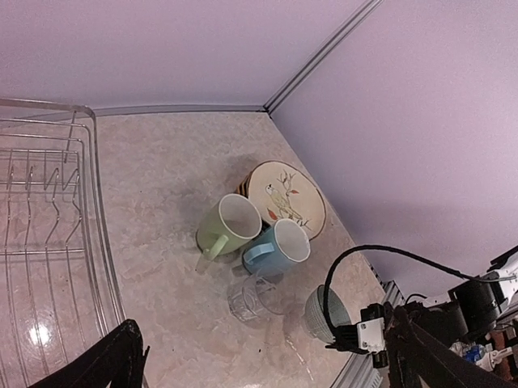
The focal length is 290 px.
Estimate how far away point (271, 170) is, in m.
0.64
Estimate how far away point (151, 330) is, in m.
0.36
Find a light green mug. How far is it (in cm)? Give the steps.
Pixel: (241, 221)
Opposite edges: (198, 244), (254, 206)
Apparent span = √((254 - 198)² + (244 - 206)²) = 68 px
Real span ≈ 11.7 cm
Depth = focal length × real span / apparent span = 290 × 11.7 / 68 = 49.9 cm
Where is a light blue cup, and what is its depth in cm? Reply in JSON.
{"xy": [276, 250], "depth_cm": 45.3}
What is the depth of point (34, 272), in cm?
29.0
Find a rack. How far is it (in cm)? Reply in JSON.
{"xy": [60, 301], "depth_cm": 29.6}
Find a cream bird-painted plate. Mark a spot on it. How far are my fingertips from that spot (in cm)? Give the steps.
Where the fingertips would meet: pixel (263, 335), depth ≈ 9.4 cm
Cream bird-painted plate: pixel (279, 190), depth ≈ 63.2 cm
Forward = object depth - fingertip depth = 63.2 - 9.4 = 53.8 cm
Right of the fingertips ≈ 4.3 cm
Down from the fingertips ≈ -6.0 cm
Total distance = √(forward² + right² + down²) = √(53.8² + 4.3² + (-6.0)²) = 54.3 cm
